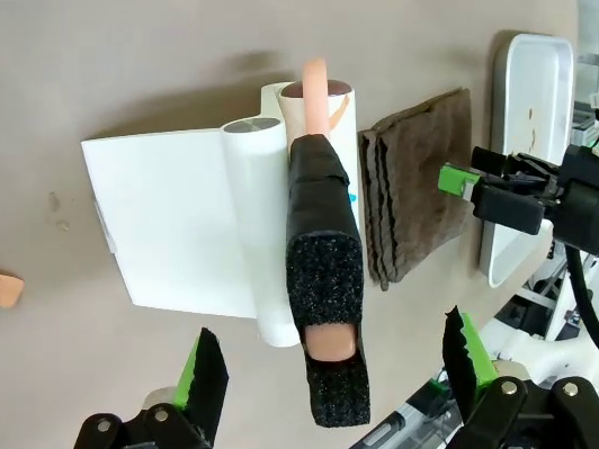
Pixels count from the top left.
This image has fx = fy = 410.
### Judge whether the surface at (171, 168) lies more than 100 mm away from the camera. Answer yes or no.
yes

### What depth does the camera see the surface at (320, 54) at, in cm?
about 26.5 cm

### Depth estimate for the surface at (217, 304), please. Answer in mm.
about 212 mm

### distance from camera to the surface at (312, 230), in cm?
about 10.2 cm

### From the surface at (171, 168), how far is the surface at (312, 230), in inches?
about 4.1 in

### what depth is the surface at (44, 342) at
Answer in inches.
about 7.9 in

